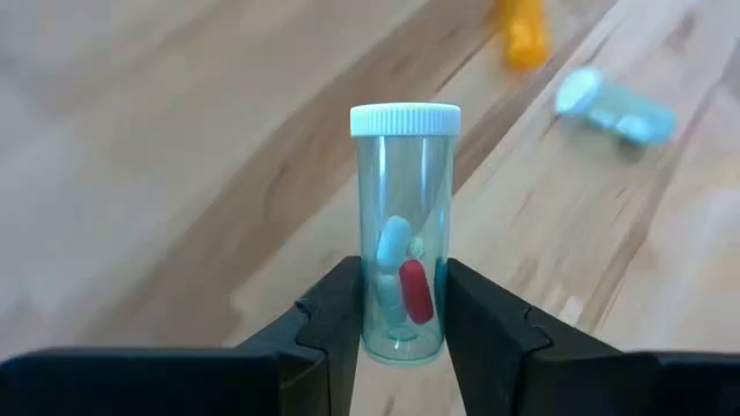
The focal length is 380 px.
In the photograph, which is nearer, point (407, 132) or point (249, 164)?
point (407, 132)

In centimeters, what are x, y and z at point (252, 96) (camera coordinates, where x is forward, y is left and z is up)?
(19.2, 6.2, 5.9)

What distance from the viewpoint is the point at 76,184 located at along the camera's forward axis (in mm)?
165

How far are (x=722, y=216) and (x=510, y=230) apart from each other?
14.9cm

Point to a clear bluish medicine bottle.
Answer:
(404,231)

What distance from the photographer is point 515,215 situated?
0.671ft

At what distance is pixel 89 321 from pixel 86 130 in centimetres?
8.7

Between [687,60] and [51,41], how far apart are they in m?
0.39

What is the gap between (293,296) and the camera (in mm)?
171

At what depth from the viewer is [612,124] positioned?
221 millimetres

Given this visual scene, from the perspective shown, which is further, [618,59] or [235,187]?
[618,59]

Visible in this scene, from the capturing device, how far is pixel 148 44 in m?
0.19

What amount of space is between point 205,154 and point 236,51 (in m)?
0.06

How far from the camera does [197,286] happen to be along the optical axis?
0.16 meters

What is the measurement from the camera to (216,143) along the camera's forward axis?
182mm

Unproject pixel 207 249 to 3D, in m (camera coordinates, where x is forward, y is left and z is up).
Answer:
(0.169, 0.075, -0.017)

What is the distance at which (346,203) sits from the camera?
0.615 ft
